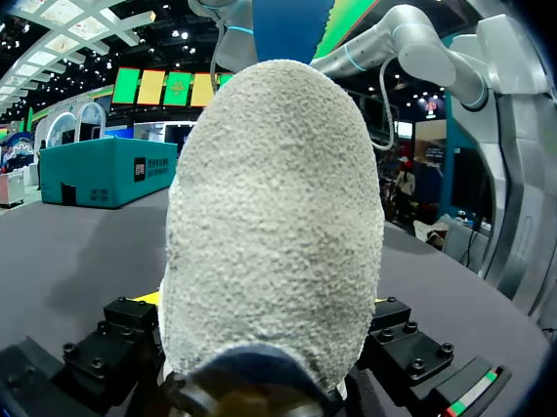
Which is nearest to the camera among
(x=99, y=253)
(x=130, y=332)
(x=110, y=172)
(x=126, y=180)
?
(x=130, y=332)

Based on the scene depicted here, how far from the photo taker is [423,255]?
10.66 inches

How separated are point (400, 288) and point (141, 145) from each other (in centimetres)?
53.7

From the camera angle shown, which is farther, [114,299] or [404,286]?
[404,286]

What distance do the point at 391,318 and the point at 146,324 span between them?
10.3 cm

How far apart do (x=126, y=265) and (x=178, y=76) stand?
6.307m

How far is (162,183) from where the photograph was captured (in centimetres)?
54.1

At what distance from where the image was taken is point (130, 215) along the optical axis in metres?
0.298

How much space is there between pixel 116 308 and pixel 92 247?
187mm

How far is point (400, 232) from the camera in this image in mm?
388

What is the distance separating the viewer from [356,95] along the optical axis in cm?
226.5

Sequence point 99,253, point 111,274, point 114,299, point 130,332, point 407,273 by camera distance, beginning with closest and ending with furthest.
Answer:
1. point 130,332
2. point 114,299
3. point 111,274
4. point 99,253
5. point 407,273

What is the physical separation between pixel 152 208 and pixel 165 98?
5.887 metres

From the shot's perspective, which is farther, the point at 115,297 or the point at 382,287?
the point at 382,287

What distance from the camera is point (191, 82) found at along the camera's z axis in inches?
183.30

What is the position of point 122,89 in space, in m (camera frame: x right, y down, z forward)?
(-4.249, -3.417, 3.809)

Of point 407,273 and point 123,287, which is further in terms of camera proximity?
point 407,273

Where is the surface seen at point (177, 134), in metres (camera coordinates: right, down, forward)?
(-2.673, -2.023, 4.825)

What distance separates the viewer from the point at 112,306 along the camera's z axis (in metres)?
0.060

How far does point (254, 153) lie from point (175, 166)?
2.244 feet

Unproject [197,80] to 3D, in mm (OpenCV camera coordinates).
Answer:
(-2194, -3647, 4704)

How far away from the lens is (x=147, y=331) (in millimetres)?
58

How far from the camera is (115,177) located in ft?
0.990
